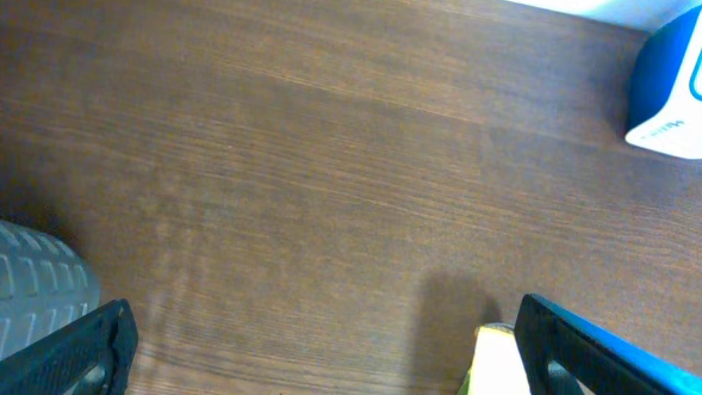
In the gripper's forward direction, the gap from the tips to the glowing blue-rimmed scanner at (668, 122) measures 27 centimeters.
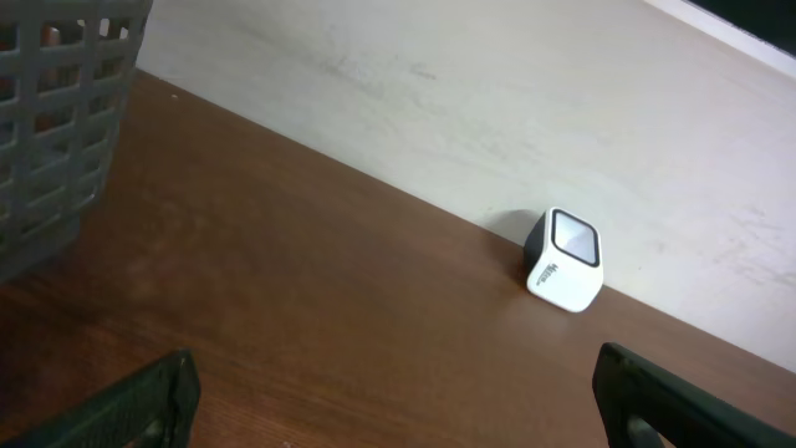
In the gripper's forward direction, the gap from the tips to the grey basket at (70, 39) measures 15 centimeters.
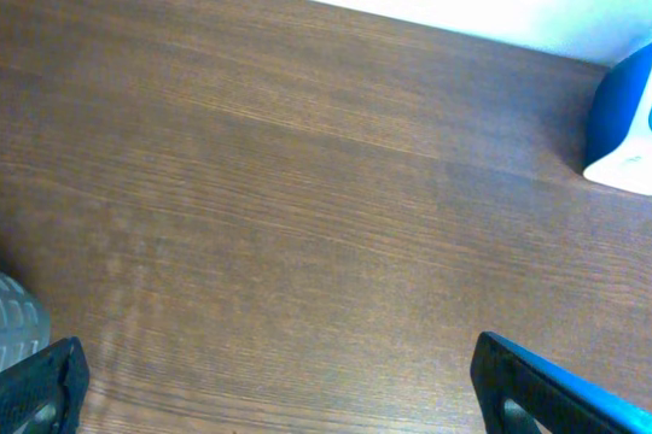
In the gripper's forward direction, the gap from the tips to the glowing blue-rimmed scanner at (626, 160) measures 27 centimeters.
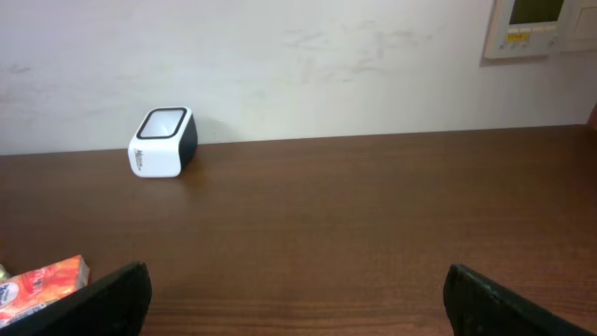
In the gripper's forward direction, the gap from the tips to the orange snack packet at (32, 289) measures 14 centimeters.
